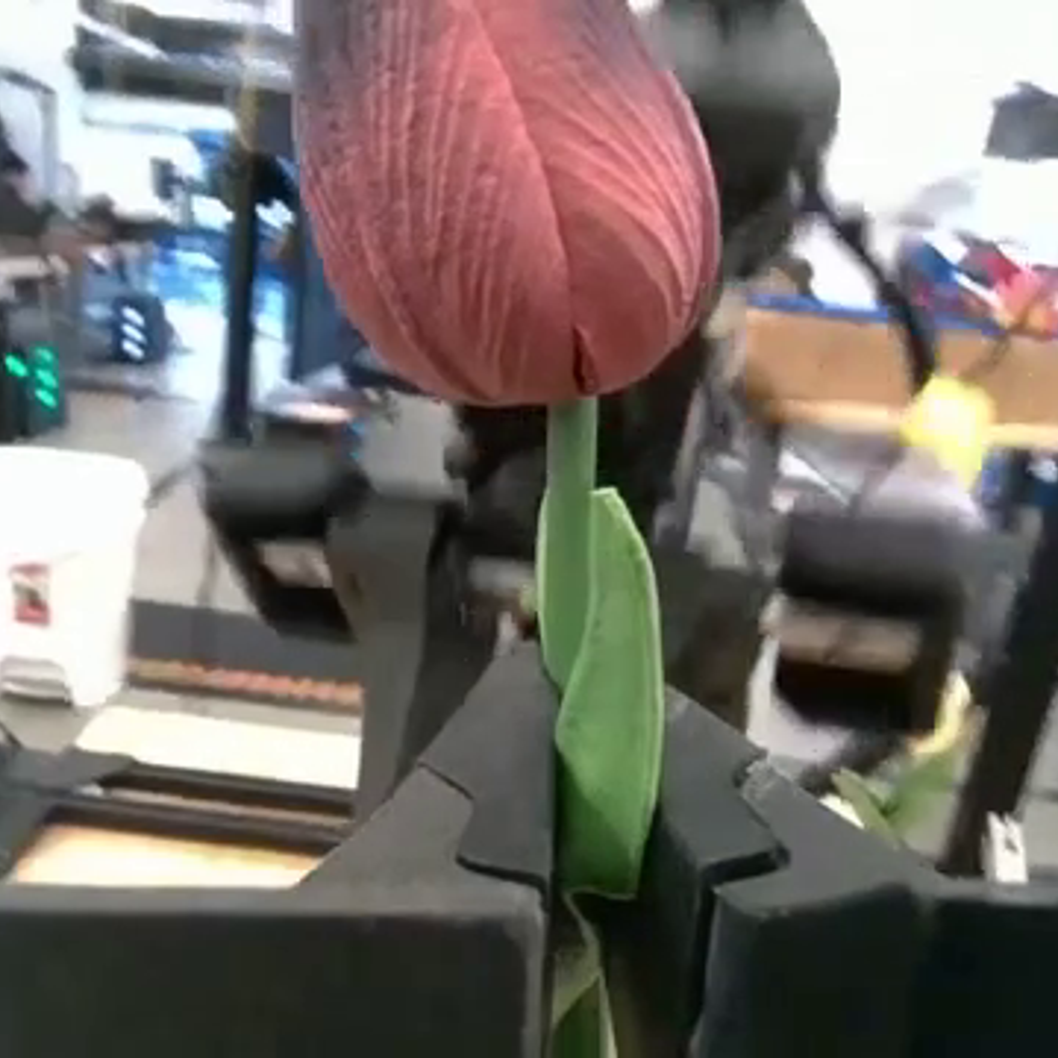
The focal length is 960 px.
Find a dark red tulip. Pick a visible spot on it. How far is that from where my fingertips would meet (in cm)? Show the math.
Where the fingertips would meet: at (561, 706), depth: about 11.0 cm
Dark red tulip: at (512, 210), depth: about 7.7 cm
Forward = object depth - fingertip depth = 7.7 - 11.0 = -3.3 cm
Right of the fingertips: about -0.7 cm
Down from the fingertips: about -4.6 cm
Distance = sqrt(forward^2 + right^2 + down^2) = sqrt((-3.3)^2 + (-0.7)^2 + (-4.6)^2) = 5.7 cm
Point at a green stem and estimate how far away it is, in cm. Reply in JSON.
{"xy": [565, 559], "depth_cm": 9.0}
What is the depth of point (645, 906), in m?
0.07
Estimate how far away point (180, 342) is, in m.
5.32
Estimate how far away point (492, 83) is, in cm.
7.7
